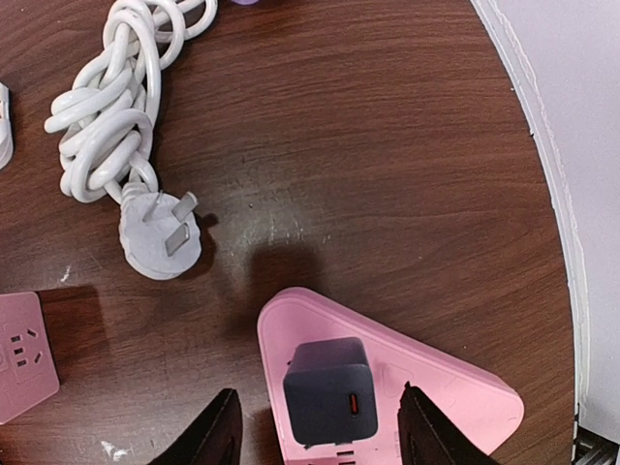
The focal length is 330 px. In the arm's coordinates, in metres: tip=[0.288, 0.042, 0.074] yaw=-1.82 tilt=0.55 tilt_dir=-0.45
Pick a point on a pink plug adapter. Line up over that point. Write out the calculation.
Pink plug adapter: pixel (480, 404)
Where the gripper would land: (320, 406)
Offset right in the image ≈ 0.074 m
Offset up in the image ≈ -0.020 m
Image right, in the arm's axes = (cos(yaw), sin(yaw)) = (cos(-1.82), sin(-1.82)) = (-0.247, -0.969)
Image up, in the arm's axes = (-sin(yaw), cos(yaw)) = (0.969, -0.247)
Move = offset right × image right + offset up × image up = 0.074 × (-0.247, -0.969) + (-0.020) × (0.969, -0.247) = (-0.038, -0.067) m
Goal = tip + move = (0.288, 0.042) + (-0.038, -0.067) = (0.250, -0.025) m
Length of the move = √((-0.038)² + (-0.067)²) = 0.077 m
Already lined up (within 0.02 m)? 0.077 ≥ 0.02, so no
